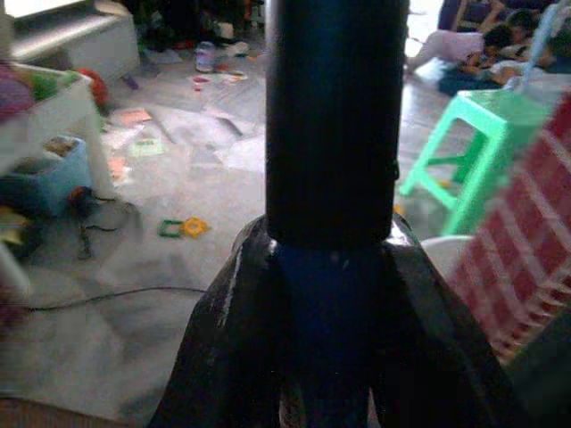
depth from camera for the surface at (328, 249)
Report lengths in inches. Somewhere near 2.5 in.
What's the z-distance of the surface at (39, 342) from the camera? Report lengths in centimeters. Approximately 84.6 cm.
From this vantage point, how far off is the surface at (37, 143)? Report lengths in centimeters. Close to 85.7 cm.
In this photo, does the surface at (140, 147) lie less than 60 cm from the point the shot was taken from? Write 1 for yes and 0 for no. 0
